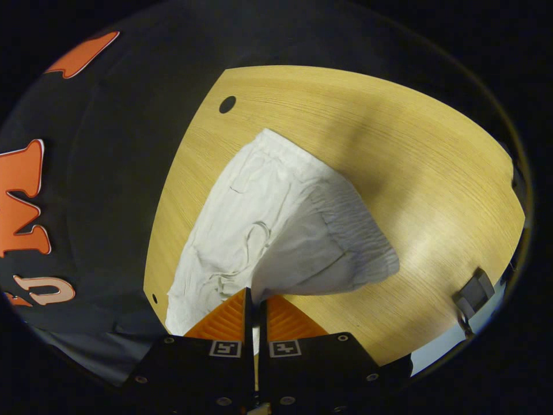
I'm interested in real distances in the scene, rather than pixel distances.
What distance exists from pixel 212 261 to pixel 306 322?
0.934ft

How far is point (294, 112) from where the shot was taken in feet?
0.883

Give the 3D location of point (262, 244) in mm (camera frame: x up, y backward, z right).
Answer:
(-63, -269, -19)

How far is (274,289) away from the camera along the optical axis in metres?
0.131

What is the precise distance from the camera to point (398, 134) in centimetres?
18.2

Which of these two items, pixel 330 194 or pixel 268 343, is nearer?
pixel 268 343

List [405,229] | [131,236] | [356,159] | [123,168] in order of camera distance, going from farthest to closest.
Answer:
[131,236], [123,168], [356,159], [405,229]

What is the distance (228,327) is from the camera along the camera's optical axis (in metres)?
0.079

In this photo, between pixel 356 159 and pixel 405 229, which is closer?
pixel 405 229

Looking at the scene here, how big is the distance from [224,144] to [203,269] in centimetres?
29.5

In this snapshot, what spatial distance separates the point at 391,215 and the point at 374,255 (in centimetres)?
5.5

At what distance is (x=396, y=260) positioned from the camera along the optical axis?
17.3cm

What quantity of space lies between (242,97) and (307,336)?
46.0cm

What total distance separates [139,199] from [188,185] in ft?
0.646

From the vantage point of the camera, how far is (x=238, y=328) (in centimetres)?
7.9

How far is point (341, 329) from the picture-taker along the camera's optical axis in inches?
7.48

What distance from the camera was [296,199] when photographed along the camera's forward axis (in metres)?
0.247

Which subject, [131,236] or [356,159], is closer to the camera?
[356,159]

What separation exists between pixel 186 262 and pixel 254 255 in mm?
214

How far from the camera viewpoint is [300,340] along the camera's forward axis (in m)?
0.063

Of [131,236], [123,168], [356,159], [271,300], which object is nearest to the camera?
[271,300]

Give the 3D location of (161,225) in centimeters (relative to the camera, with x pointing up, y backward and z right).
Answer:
(-6.5, -50.3, -36.7)

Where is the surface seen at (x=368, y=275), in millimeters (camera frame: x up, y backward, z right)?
(-88, -184, 110)
